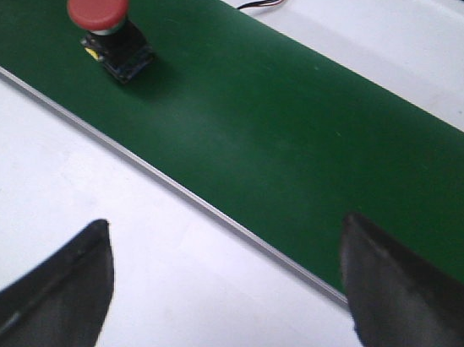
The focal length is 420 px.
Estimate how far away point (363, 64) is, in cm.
40.2
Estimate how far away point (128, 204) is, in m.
0.363
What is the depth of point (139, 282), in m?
0.341
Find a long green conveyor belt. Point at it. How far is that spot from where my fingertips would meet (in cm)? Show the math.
Where the fingertips would meet: pixel (234, 248), depth ≈ 11.7 cm
Long green conveyor belt: pixel (286, 139), depth ≈ 30.3 cm
Forward = object depth - fingertip depth = 30.3 - 11.7 = 18.6 cm
Right of the fingertips ≈ 4.2 cm
Down from the fingertips ≈ -2.8 cm
Straight-line distance = √(forward² + right² + down²) = √(18.6² + 4.2² + (-2.8)²) = 19.3 cm
